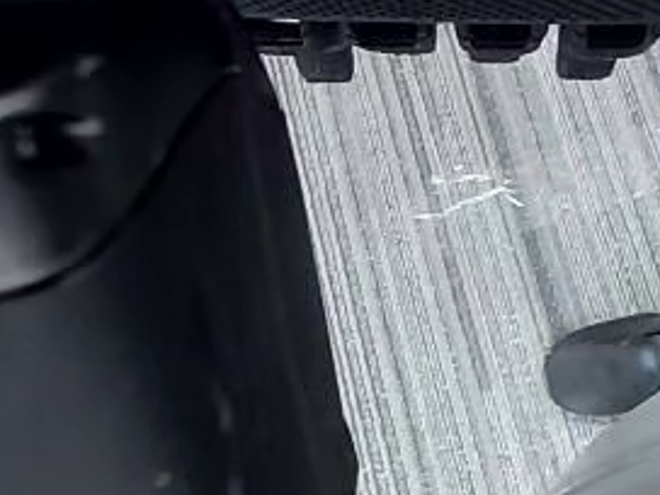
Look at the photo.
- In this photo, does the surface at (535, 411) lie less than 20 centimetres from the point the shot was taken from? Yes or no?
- no
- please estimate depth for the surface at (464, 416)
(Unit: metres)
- 0.616 metres
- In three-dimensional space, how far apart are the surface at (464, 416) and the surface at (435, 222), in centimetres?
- 16.5 centimetres
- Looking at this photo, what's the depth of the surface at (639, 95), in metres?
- 0.590 metres
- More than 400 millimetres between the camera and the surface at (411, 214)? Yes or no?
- yes
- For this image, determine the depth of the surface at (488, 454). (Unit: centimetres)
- 60.8 centimetres
